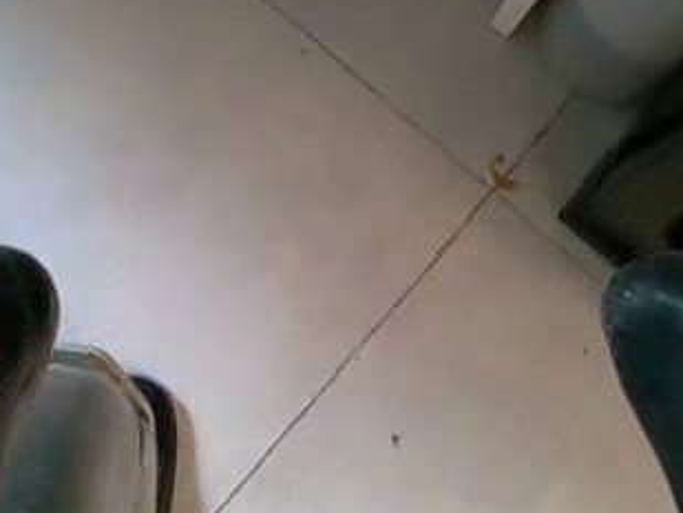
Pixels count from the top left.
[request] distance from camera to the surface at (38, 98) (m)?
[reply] 0.670m
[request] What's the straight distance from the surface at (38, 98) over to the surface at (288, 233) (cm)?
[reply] 22.0cm
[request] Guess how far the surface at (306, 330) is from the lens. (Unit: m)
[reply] 0.687m
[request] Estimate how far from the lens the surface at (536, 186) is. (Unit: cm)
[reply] 73.1cm
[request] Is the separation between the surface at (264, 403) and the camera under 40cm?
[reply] nope
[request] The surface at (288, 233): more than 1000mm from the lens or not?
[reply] nope
